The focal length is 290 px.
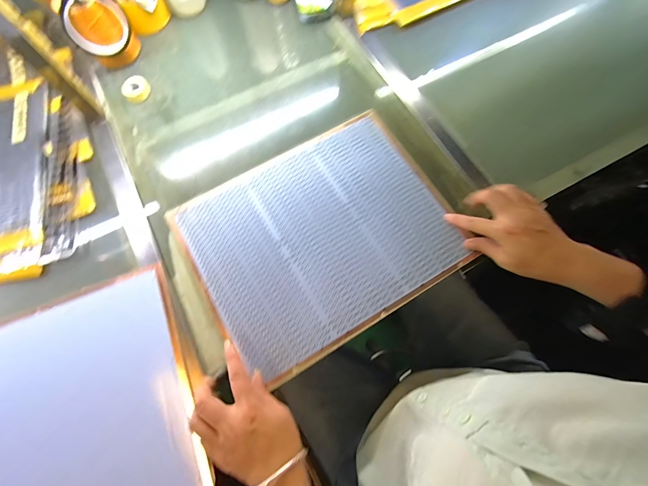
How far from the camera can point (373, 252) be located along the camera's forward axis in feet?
1.418

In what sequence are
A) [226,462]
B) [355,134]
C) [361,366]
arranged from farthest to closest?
[361,366] → [355,134] → [226,462]

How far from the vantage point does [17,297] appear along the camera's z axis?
1.357ft

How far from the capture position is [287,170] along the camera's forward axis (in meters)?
0.474

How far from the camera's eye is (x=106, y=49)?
1.647ft

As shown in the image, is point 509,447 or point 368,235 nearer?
point 509,447

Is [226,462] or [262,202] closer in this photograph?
[226,462]

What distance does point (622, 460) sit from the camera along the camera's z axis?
0.607 ft

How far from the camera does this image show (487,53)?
106.2 centimetres

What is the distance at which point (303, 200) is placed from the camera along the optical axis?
0.459m

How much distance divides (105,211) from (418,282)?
1.591 feet

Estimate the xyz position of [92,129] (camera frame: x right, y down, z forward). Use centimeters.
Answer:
(-38.7, -19.0, 49.2)

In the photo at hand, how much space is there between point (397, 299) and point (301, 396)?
0.783 feet

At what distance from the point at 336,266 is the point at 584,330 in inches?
12.73

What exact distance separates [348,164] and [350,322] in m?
0.246

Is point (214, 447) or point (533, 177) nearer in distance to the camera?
point (214, 447)

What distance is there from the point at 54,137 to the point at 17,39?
0.151 metres

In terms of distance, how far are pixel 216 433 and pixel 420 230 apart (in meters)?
0.364

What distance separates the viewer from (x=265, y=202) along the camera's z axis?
0.456 meters

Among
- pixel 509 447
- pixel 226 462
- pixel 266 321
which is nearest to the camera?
pixel 509 447

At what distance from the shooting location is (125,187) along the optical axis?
0.465m

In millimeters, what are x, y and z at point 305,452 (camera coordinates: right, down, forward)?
(-19, 219, 308)

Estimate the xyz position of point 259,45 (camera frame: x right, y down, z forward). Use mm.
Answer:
(-146, -449, 668)
